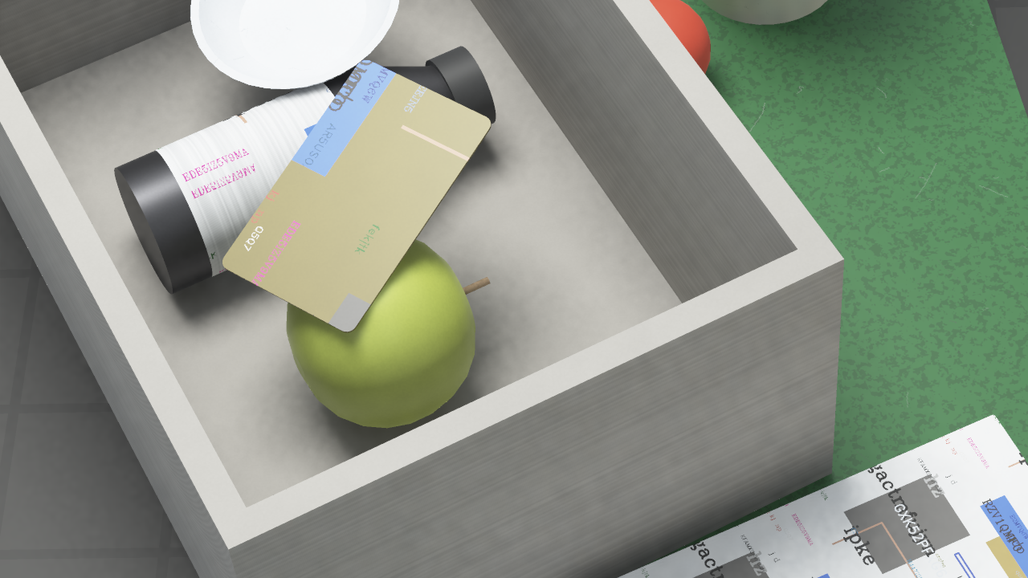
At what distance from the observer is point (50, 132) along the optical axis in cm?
100.5

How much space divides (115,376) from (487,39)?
227mm

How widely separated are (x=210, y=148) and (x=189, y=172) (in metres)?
0.012

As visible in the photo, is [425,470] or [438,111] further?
[438,111]

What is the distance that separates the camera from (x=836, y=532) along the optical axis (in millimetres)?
868

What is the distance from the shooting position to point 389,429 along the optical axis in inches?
36.19

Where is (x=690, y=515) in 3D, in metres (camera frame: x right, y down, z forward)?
(0.057, 0.073, 0.876)

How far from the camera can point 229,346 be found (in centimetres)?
94.4

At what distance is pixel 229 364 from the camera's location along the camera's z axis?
36.97 inches

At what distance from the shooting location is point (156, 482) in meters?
0.892

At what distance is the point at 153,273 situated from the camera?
964 millimetres

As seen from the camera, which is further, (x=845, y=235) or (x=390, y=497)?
(x=845, y=235)

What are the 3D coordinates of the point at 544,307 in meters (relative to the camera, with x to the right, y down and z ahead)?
(0.011, 0.007, 0.945)

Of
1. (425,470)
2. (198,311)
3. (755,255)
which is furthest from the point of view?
(198,311)

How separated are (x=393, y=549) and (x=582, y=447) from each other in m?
0.064

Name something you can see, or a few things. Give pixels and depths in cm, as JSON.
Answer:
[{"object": "card", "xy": [356, 195], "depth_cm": 88.8}]

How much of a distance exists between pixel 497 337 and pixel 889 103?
174 mm

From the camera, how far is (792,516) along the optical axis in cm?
87.2
